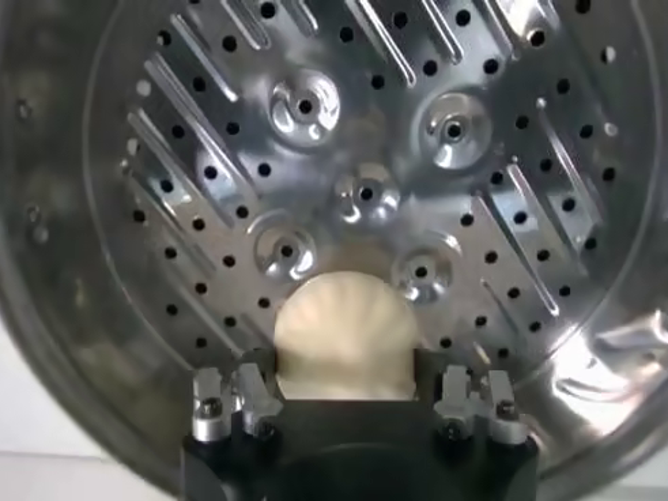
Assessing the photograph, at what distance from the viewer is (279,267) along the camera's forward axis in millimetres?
240

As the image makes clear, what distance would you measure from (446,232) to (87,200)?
17.9cm

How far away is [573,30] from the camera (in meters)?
0.201

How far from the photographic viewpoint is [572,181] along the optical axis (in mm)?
222

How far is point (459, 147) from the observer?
0.713 ft

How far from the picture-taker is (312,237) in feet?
0.763

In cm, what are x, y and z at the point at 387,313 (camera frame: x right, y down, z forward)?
(2.7, 3.3, 23.3)

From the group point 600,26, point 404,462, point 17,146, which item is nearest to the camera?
point 404,462

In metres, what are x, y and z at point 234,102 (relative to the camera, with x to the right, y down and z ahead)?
(-0.048, -0.070, 0.211)

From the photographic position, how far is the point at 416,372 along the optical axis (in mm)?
224

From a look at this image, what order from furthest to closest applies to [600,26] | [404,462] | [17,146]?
[600,26]
[17,146]
[404,462]

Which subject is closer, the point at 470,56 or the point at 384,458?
the point at 384,458

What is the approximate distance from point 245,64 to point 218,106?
0.077 feet

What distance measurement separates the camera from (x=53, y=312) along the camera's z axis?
0.640 ft

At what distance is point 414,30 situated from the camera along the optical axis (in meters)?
0.201

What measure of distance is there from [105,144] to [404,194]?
14.8 cm

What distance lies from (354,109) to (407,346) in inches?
4.78

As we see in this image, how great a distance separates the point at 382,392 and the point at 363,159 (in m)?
0.116

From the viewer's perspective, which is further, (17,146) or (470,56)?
(470,56)

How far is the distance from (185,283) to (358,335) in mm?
98

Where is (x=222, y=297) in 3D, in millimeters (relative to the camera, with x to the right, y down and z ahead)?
(-65, 27, 259)

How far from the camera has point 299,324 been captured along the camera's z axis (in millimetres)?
231
